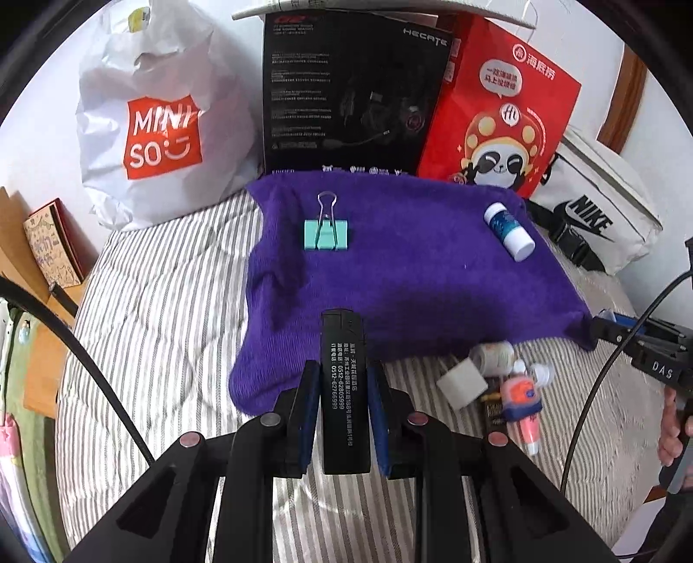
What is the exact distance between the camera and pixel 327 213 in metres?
0.285

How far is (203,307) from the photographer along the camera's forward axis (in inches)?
8.29

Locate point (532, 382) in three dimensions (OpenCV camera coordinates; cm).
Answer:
(15.7, 6.7, 17.0)

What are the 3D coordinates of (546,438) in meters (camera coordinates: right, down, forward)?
(0.188, 0.127, 0.164)

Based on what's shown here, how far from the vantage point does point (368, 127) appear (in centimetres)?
27.3

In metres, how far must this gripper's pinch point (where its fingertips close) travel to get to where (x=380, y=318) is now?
0.093

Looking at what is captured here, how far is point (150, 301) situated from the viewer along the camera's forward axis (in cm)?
20.5

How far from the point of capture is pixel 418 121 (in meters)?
0.269

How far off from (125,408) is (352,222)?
0.287 m

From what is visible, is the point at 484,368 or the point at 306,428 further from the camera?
the point at 484,368

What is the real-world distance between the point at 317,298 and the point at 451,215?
0.216 m

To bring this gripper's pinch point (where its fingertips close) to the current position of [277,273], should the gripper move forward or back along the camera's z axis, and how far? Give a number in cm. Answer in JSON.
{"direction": "forward", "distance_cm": 6.2}

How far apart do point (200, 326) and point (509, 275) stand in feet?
1.066

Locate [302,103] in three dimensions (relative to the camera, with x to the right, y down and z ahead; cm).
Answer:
(-4.5, -22.1, 23.6)

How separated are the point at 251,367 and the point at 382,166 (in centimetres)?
30.0

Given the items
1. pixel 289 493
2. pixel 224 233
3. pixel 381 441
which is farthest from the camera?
pixel 224 233

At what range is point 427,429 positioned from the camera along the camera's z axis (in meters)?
0.070

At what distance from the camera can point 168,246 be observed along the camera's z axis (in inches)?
9.68

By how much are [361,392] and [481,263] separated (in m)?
0.231

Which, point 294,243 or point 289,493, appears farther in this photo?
point 294,243

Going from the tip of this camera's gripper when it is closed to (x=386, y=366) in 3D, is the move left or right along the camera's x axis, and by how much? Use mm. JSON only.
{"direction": "right", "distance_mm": 34}

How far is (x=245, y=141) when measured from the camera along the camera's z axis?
257mm

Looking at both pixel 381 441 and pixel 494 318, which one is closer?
pixel 381 441

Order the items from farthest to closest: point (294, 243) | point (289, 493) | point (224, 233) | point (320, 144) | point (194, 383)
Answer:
point (320, 144) > point (224, 233) > point (294, 243) > point (194, 383) > point (289, 493)

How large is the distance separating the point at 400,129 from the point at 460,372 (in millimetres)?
286

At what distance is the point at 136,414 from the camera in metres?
0.149

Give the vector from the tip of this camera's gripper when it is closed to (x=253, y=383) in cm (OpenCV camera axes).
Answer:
(-5.6, 1.8, 2.8)
